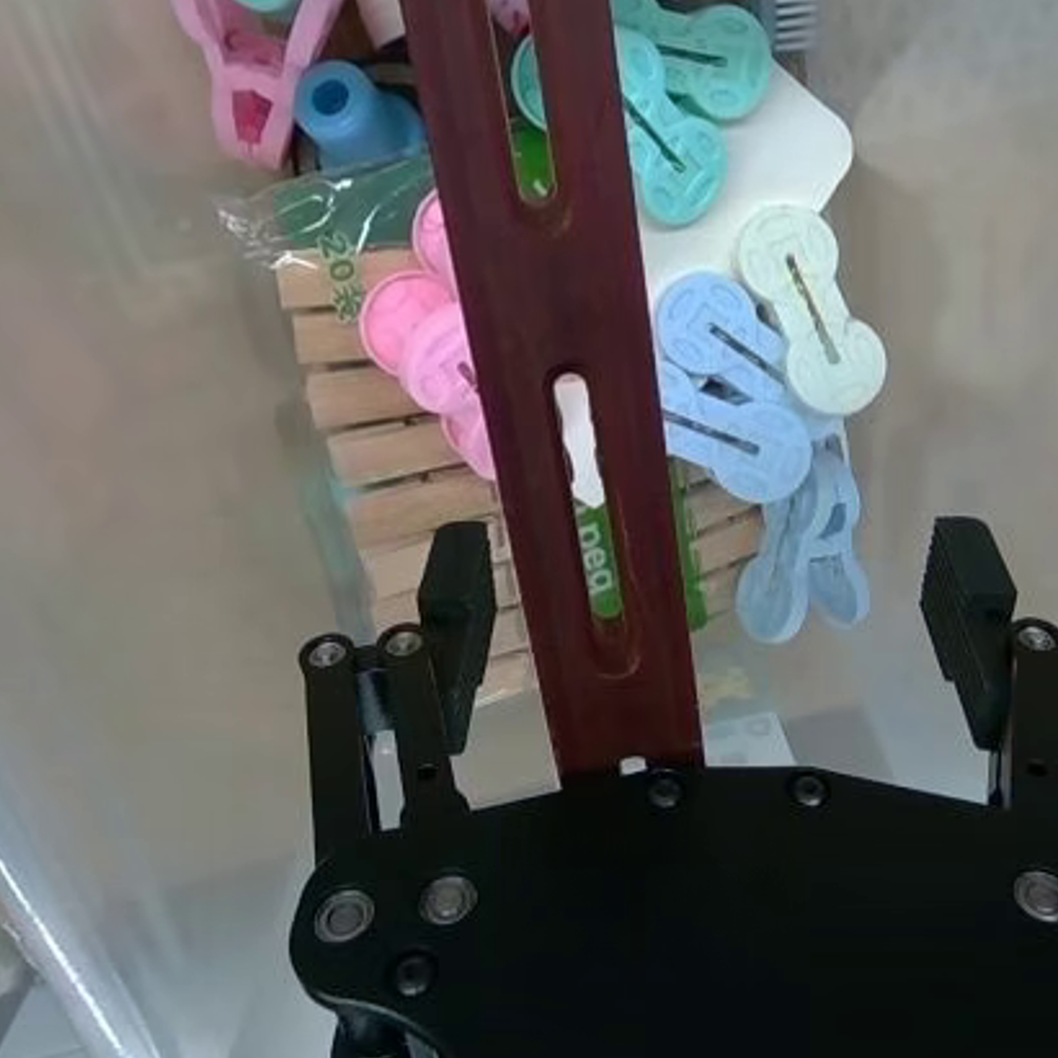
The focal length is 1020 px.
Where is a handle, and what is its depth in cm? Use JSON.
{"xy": [519, 215], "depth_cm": 10.7}
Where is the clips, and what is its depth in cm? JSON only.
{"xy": [723, 370], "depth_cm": 24.6}
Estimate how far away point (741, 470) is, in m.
0.245
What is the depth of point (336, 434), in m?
0.250
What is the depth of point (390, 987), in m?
0.103
